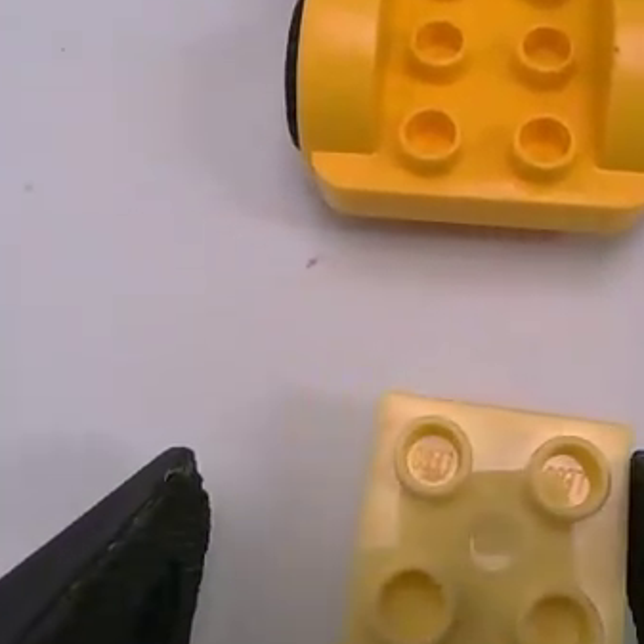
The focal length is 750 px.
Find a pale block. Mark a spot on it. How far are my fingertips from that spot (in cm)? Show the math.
Where the fingertips would meet: pixel (408, 491), depth ≈ 9.5 cm
Pale block: pixel (492, 545), depth ≈ 8.8 cm
Ahead = object depth − fingertip depth = 8.8 − 9.5 = -0.7 cm
Right of the fingertips ≈ 1.0 cm
Down from the fingertips ≈ 0.4 cm
Total distance = √(ahead² + right² + down²) = √((-0.7)² + 1.0² + 0.4²) = 1.3 cm
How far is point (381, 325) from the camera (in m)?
0.121
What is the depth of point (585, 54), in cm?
11.5
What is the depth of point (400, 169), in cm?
11.0
